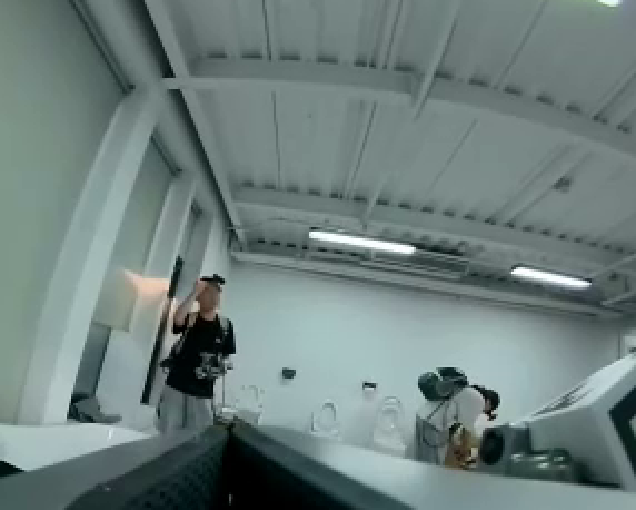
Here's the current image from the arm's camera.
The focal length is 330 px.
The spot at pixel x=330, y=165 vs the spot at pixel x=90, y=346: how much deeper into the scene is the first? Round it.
The spot at pixel x=330, y=165 sits 1.0 m further back.
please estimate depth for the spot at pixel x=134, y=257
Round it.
Around 2.1 m.
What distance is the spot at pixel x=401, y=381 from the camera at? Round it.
About 4.1 m from the camera.
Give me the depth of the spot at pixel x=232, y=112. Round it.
It's about 2.3 m away.
